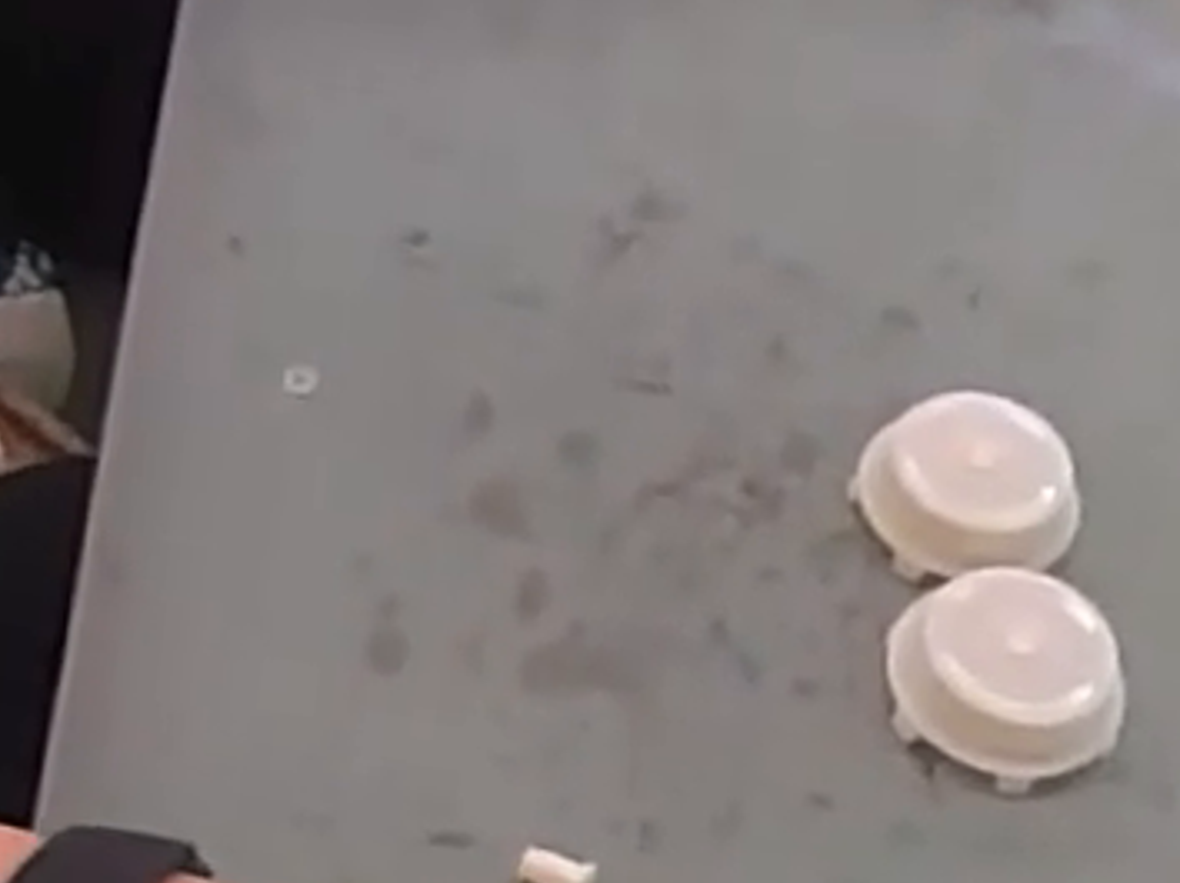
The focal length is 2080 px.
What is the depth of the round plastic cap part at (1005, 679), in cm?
49.0
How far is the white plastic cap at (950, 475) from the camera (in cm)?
52.2
